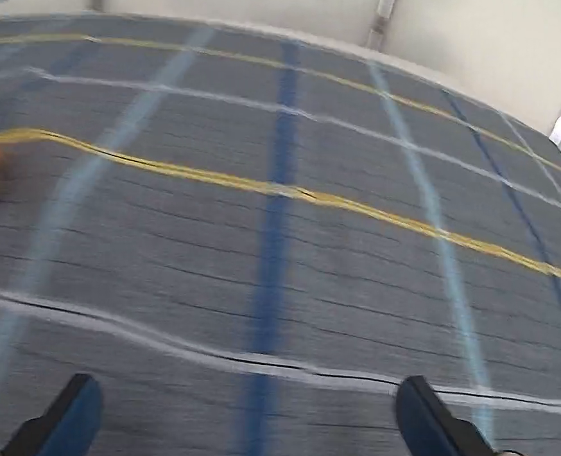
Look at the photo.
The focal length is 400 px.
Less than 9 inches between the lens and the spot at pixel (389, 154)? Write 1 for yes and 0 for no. 0
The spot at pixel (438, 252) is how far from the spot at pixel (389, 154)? Around 4.1 inches.
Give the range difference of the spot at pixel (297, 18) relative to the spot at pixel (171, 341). Roughly 18.4 inches farther from the camera.
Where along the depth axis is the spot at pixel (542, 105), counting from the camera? Close to 27.4 inches.
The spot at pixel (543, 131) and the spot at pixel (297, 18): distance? Roughly 23.3 inches.
